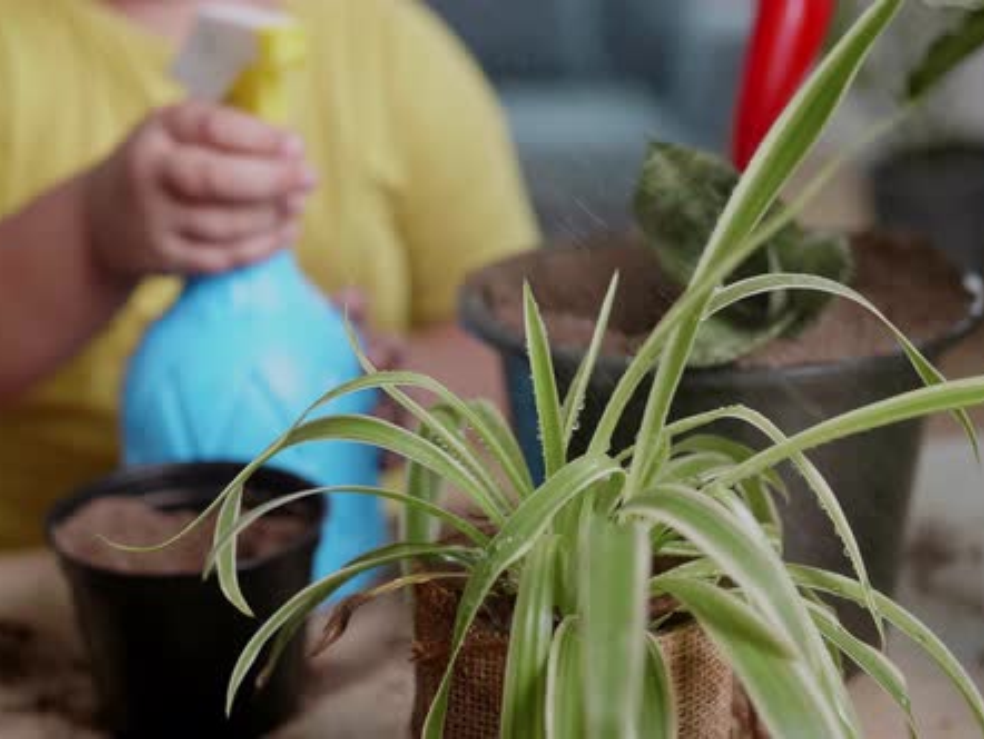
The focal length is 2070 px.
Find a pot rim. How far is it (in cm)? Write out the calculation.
Position in the image: (713, 375)
Edges: (464, 326), (967, 334)
Apparent size = √((967 - 464)² + (334 - 326)²) = 503 px
Actual size ≈ 21.5 cm
Distance from the camera = focal length · actual size / apparent size = 2070 · 21.5 / 503 = 88.5 cm
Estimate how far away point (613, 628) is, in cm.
63.0
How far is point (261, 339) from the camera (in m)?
0.98
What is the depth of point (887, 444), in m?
0.86
